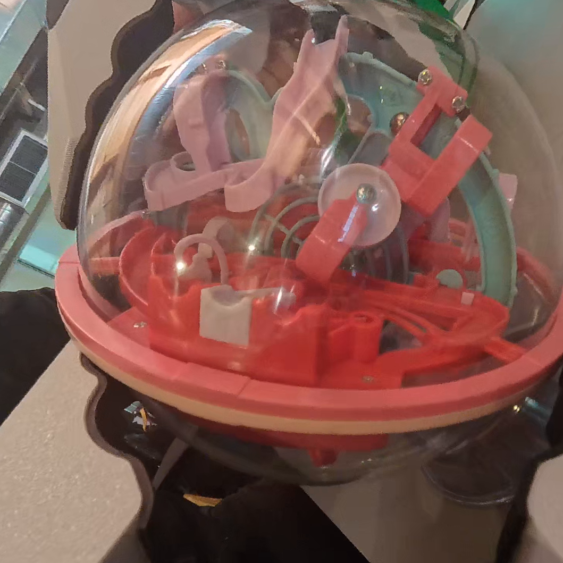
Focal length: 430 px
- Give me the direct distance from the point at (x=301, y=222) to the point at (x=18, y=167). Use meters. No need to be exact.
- 5.33 m
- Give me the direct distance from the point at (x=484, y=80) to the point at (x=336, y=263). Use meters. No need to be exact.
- 0.07 m
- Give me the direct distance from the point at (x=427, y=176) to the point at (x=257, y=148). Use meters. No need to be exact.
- 0.04 m
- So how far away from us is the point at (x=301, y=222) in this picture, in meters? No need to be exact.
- 0.10 m
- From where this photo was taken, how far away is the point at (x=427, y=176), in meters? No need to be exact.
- 0.10 m
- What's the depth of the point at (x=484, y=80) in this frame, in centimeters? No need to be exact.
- 12 cm
